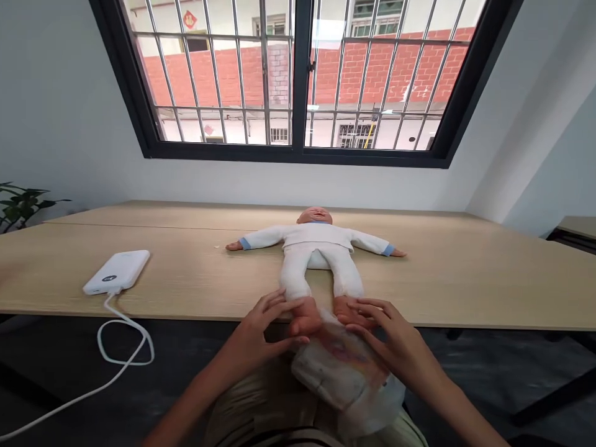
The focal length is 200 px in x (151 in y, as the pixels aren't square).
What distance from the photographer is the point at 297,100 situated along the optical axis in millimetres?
790

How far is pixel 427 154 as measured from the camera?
0.923m

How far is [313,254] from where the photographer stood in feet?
1.449

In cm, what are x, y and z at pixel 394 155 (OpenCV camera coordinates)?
(47.2, -43.9, 94.0)

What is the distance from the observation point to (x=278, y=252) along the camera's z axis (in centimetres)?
56.6

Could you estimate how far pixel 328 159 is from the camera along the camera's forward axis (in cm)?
93.0

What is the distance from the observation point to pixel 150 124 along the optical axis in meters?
0.874

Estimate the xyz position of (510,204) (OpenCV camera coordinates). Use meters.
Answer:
(0.940, -0.109, 0.842)

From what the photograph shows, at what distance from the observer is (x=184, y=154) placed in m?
0.916

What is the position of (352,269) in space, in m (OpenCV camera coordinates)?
(0.111, 0.124, 0.397)

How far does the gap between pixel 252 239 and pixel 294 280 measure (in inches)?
9.08

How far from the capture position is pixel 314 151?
940mm

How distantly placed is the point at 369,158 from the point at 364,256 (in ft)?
2.309

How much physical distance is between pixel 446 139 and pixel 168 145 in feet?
4.126

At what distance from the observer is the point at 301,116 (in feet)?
2.740

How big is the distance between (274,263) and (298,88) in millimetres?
890

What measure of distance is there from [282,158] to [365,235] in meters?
0.597

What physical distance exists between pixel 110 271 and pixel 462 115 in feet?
4.448
